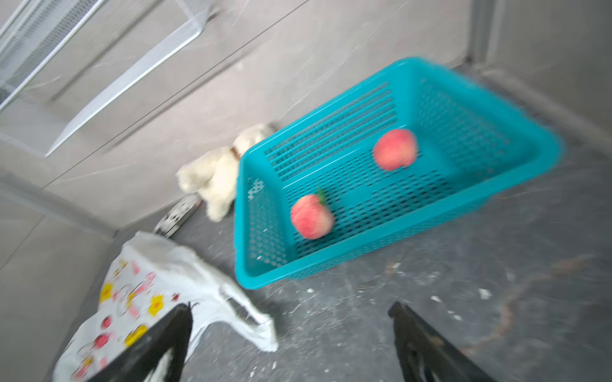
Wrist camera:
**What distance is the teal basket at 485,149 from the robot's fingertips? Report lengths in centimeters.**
approx. 30.2 cm

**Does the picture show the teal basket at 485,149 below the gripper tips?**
no

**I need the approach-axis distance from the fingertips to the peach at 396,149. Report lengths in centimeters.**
approx. 25.8 cm

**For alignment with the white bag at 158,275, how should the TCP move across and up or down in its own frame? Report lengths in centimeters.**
left by 27.2 cm / down by 23.9 cm

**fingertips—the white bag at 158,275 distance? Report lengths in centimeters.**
approx. 43.7 cm

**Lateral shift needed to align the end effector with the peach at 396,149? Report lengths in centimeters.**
right by 15.2 cm

